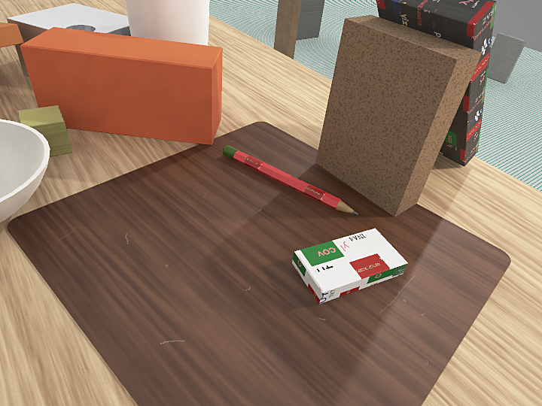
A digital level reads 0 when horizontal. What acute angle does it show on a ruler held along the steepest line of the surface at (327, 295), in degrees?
~89 deg
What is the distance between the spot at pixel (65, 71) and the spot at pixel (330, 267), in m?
~0.26 m
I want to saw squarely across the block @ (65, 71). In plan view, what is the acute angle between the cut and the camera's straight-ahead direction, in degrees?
~4 deg
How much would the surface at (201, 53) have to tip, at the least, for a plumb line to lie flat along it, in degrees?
~90 deg
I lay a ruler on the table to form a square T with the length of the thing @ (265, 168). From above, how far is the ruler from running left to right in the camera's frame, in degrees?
~59 deg
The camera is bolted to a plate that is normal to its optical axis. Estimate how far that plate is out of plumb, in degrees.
~39 deg
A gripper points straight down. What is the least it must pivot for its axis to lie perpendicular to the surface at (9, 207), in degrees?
~59 deg
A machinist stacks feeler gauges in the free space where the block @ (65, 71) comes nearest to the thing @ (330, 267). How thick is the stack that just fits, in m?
~0.15 m
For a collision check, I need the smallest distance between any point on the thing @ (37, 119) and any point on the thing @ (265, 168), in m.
~0.12 m
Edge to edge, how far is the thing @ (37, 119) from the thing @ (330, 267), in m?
~0.21 m
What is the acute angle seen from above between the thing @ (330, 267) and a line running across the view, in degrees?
~25 deg
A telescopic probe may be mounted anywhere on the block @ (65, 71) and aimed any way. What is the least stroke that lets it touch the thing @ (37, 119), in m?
~0.01 m
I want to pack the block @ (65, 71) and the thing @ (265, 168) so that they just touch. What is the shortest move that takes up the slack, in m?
~0.02 m
